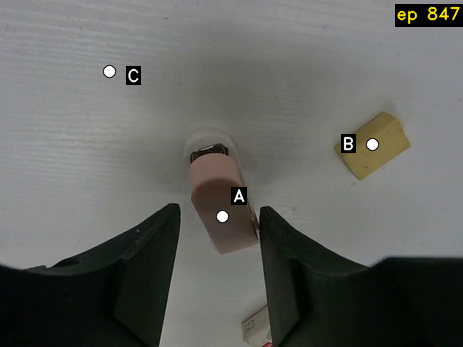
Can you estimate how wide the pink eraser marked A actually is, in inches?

1 inch.

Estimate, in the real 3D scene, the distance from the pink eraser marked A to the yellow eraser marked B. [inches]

3 inches.

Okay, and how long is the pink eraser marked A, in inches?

2 inches.

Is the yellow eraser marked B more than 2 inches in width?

No.

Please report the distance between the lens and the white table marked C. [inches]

5 inches.

